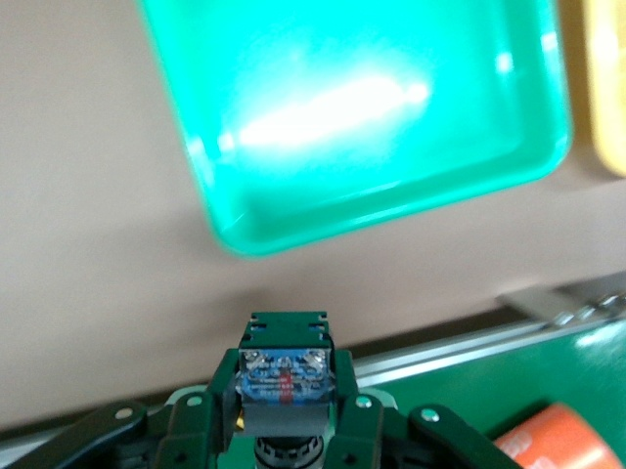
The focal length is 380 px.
For the log: distance between the orange cylinder seen at (x=558, y=441) and the green tray seen at (x=391, y=147)? I need it in centimetres. Digits only.
Answer:
22.0
Does the point at (x=253, y=404) appear deeper in the image than the green tray seen at (x=391, y=147)? Answer yes or no.
Answer:
no
What's the distance to the point at (x=340, y=149) from the camera position? I need it in centimetres. Digits only.
Answer:
27.7
Depth estimate for the point at (x=487, y=447), please. I need it in centimetres. Digits only.
Answer:
9.6
So is the point at (x=391, y=141) further from the camera than 50 cm, would you say? Answer yes or no.
Answer:
no
Is the point at (x=514, y=450) or the point at (x=313, y=394) the nearer one?
Answer:
point at (x=313, y=394)
How far does the yellow tray seen at (x=608, y=98) lie from the point of view of this shot? I need it in centimetres. Digits only.
Answer:
25.1
Tell me the distance from the viewpoint to the orange cylinder seen at (x=558, y=441). I need it in centimetres. Digits only.
Answer:
23.4
